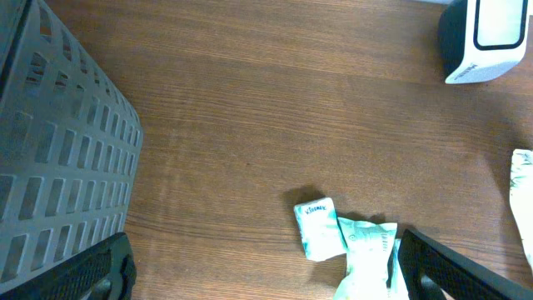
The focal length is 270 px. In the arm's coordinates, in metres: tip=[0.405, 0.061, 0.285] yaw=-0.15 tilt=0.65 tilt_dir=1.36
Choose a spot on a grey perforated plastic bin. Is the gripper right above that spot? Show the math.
Grey perforated plastic bin: at (71, 130)
Going straight down, the gripper lands at: (257, 214)
Offset right in the picture ≈ -0.151 m
Offset up in the picture ≈ 0.071 m
Picture right, in the arm's axes = (cos(yaw), sin(yaw)) = (cos(-0.15), sin(-0.15)) = (0.989, -0.149)
Picture up, in the arm's axes = (-sin(yaw), cos(yaw)) = (0.149, 0.989)
Move = offset right × picture right + offset up × picture up = -0.151 × (0.989, -0.149) + 0.071 × (0.149, 0.989) = (-0.139, 0.093) m
Goal = tip + move = (0.405, 0.061) + (-0.139, 0.093) = (0.266, 0.154) m
Distance to move = √((-0.139)² + 0.093²) = 0.167 m
Lined up (within 0.02 m)? 0.167 ≥ 0.02, so no
